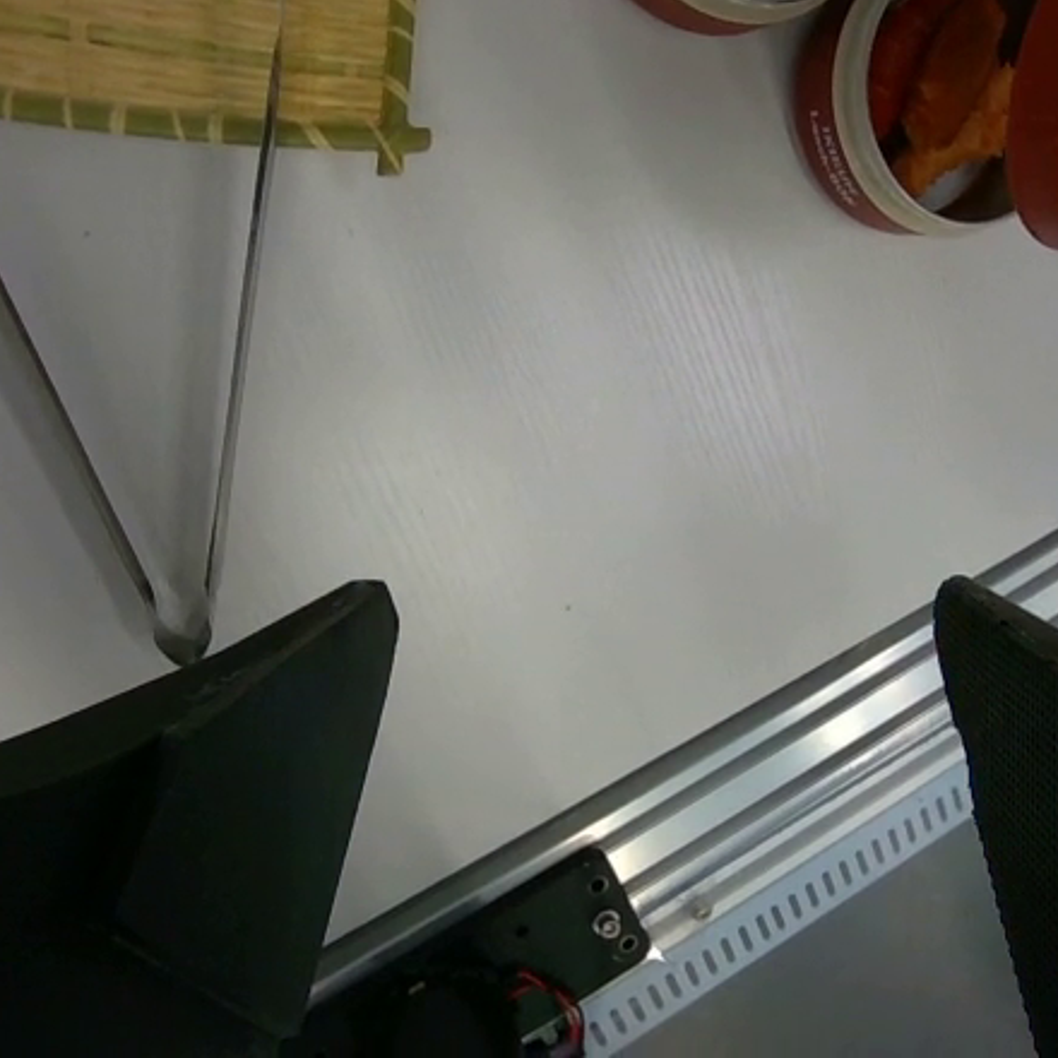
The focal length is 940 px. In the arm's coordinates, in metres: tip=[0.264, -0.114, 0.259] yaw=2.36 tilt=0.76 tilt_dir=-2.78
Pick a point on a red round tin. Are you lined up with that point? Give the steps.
Red round tin: at (859, 114)
Spot straight below the gripper: (435, 422)
Offset right in the picture ≈ 0.158 m
Offset up in the picture ≈ 0.117 m
Picture right, in the arm's axes = (cos(yaw), sin(yaw)) = (cos(2.36), sin(2.36)) = (-0.710, 0.704)
Picture up, in the arm's axes = (-sin(yaw), cos(yaw)) = (-0.704, -0.710)
Move = offset right * picture right + offset up * picture up = 0.158 * (-0.710, 0.704) + 0.117 * (-0.704, -0.710) = (-0.195, 0.028) m
Goal = tip + move = (0.264, -0.114) + (-0.195, 0.028) = (0.069, -0.086) m
Length of the move = sqrt((-0.195)^2 + 0.028^2) = 0.197 m
Lined up (within 0.02 m)? 0.197 >= 0.02, so no
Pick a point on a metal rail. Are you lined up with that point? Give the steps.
Metal rail: at (878, 746)
Spot straight below the gripper: (435, 422)
Offset right in the picture ≈ 0.225 m
Offset up in the picture ≈ -0.185 m
Picture right, in the arm's axes = (cos(yaw), sin(yaw)) = (cos(2.36), sin(2.36)) = (-0.710, 0.704)
Picture up, in the arm's axes = (-sin(yaw), cos(yaw)) = (-0.704, -0.710)
Move = offset right * picture right + offset up * picture up = 0.225 * (-0.710, 0.704) + (-0.185) * (-0.704, -0.710) = (-0.030, 0.290) m
Goal = tip + move = (0.264, -0.114) + (-0.030, 0.290) = (0.234, 0.176) m
Length of the move = sqrt((-0.030)^2 + 0.290^2) = 0.292 m
Lined up (within 0.02 m)? 0.292 >= 0.02, so no
